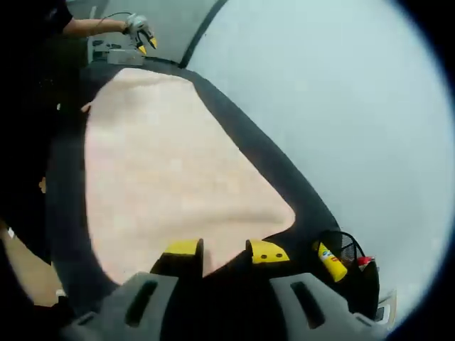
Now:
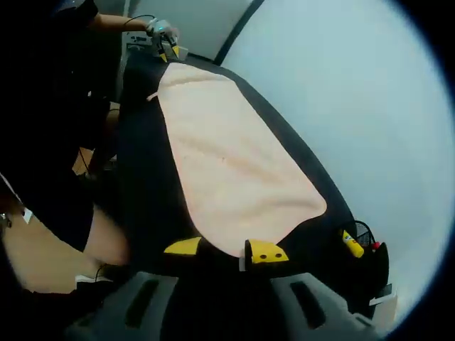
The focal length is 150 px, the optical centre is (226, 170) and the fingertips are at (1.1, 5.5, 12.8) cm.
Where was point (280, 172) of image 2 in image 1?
[238, 183]
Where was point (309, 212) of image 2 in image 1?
[272, 226]
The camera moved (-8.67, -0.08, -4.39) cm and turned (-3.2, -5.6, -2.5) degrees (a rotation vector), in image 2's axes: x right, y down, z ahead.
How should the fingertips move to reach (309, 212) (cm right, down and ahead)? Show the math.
Same point in image 1: (272, 226)
Lens distortion: too large to triangulate
Estimated depth: about 29.3 cm
Right of the camera: about 18.7 cm
Down from the camera: about 9.5 cm
From the fingertips = (right, down, depth) - fingertips = (18.7, 9.5, 29.3) - (1.1, 5.5, 12.8) = (17.6, 4.0, 16.5) cm
Would the fingertips close on that exact spot? no
